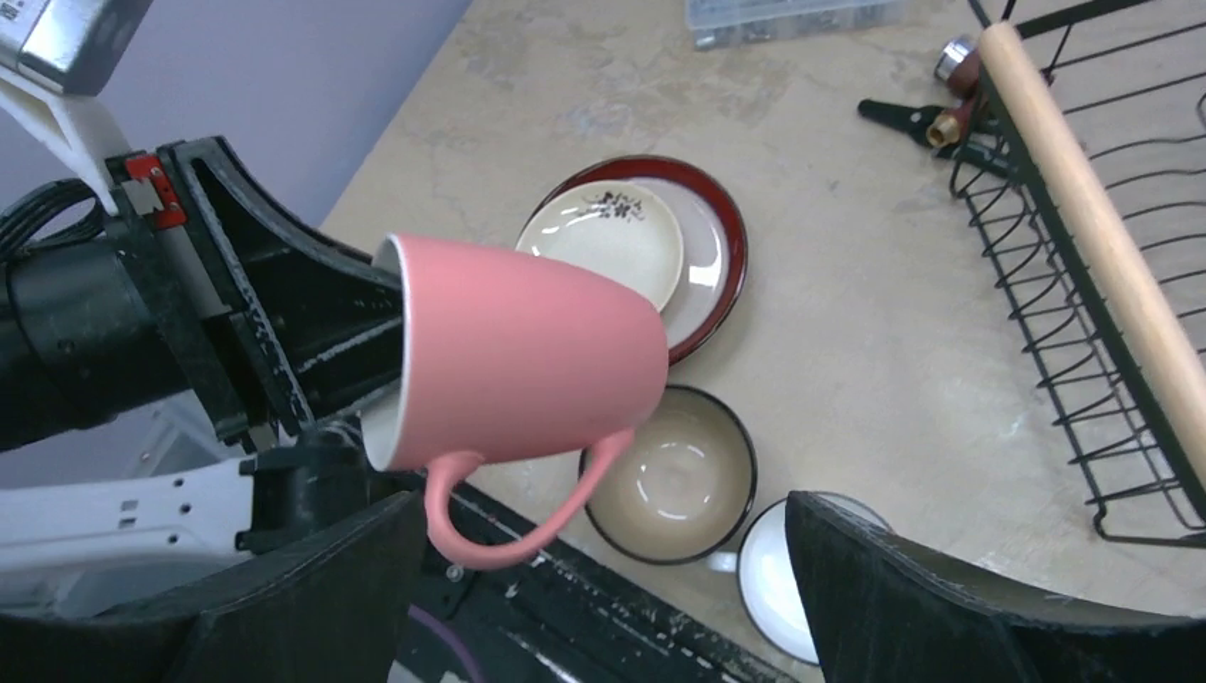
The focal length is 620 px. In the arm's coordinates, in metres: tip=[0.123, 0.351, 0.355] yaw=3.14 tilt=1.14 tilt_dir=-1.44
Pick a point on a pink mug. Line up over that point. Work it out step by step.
Pink mug: at (534, 340)
Spot straight below the gripper: (731, 561)
Offset right in the image ≈ -0.032 m
Offset up in the image ≈ 0.056 m
Image right, in the arm's axes = (cos(yaw), sin(yaw)) = (cos(3.14), sin(3.14)) = (-1.000, 0.002)
Image up, in the arm's axes = (-sin(yaw), cos(yaw)) = (-0.002, -1.000)
Move = offset right * image right + offset up * image up = -0.032 * (-1.000, 0.002) + 0.056 * (-0.002, -1.000) = (0.032, -0.056) m
New position = tip + move = (0.123, 0.351) + (0.032, -0.056) = (0.155, 0.295) m
Distance to move = sqrt(0.032^2 + (-0.056)^2) = 0.064 m
Lined up before moving (within 0.02 m)? 0.064 >= 0.02, so no
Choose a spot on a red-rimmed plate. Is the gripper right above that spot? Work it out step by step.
Red-rimmed plate: at (697, 309)
Spot straight below the gripper: (731, 561)
Offset right in the image ≈ -0.013 m
Offset up in the image ≈ 0.193 m
Image right, in the arm's axes = (cos(yaw), sin(yaw)) = (cos(3.14), sin(3.14)) = (-1.000, 0.002)
Image up, in the arm's axes = (-sin(yaw), cos(yaw)) = (-0.002, -1.000)
Move = offset right * image right + offset up * image up = -0.013 * (-1.000, 0.002) + 0.193 * (-0.002, -1.000) = (0.013, -0.193) m
New position = tip + move = (0.123, 0.351) + (0.013, -0.193) = (0.136, 0.158) m
Distance to move = sqrt(0.013^2 + (-0.193)^2) = 0.193 m
Lined up (within 0.02 m)? 0.193 >= 0.02, so no
